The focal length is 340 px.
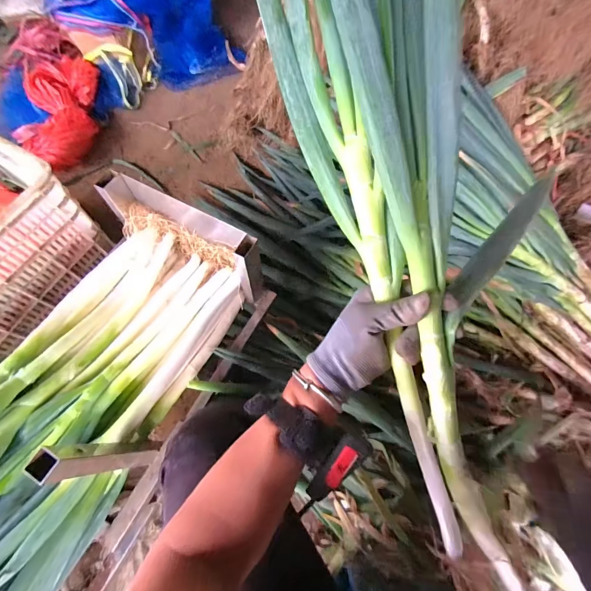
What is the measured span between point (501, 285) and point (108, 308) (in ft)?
2.606

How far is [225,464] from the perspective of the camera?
28.6cm

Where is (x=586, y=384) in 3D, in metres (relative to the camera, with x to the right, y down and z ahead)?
(0.609, 0.186, 0.687)

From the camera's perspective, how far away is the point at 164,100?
110.8 cm

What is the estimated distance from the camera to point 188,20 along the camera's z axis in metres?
1.036

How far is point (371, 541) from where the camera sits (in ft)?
1.797

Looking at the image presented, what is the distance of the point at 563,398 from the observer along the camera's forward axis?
0.679m

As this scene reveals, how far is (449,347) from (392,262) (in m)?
0.091

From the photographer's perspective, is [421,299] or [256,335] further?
[256,335]

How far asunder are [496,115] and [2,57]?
1530mm

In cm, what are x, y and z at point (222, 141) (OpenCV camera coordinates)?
(-21.3, -45.1, 100.4)

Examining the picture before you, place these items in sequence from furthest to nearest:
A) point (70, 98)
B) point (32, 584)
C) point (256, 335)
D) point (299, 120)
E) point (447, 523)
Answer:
point (70, 98) → point (256, 335) → point (32, 584) → point (447, 523) → point (299, 120)

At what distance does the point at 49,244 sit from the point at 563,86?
1.126 meters

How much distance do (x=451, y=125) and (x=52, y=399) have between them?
592 millimetres

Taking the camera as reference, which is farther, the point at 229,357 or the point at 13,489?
the point at 229,357

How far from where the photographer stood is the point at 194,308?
59.5cm

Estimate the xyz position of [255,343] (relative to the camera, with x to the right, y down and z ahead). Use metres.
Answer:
(-0.085, 0.103, 0.711)

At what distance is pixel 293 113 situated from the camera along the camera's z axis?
0.961 feet

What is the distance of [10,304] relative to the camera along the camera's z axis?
26.72 inches

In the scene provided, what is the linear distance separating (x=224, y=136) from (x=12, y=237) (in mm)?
608

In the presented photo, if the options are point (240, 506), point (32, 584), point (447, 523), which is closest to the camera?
point (240, 506)

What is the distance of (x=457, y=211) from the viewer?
0.698m

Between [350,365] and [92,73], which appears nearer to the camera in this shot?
[350,365]
